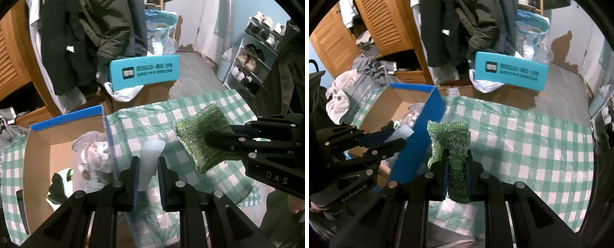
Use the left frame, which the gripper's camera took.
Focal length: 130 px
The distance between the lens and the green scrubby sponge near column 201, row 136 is 13.4 centimeters.
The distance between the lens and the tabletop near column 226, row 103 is 48.0 centimeters.
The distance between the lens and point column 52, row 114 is 63.3 centimeters.
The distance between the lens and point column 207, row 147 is 13.4 centimeters.
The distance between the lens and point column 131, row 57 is 52.0 centimeters.
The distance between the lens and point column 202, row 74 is 130.3 centimeters.
